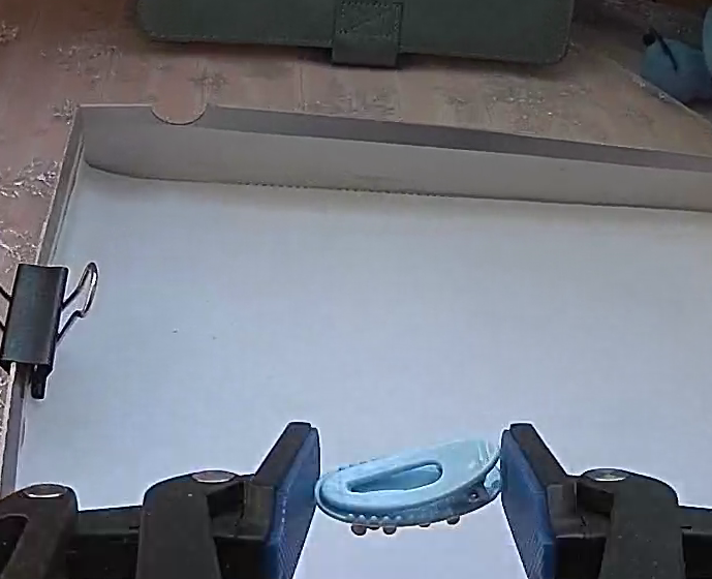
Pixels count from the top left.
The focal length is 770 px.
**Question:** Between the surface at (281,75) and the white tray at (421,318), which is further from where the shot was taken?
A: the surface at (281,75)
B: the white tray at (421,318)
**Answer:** A

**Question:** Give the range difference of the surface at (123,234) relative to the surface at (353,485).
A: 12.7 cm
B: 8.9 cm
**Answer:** A

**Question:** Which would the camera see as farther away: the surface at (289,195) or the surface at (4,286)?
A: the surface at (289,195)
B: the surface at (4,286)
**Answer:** A

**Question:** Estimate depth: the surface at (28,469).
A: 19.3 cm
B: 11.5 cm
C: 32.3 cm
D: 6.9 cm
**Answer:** A

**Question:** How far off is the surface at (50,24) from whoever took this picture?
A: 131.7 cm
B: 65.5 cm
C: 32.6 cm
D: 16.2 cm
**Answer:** C

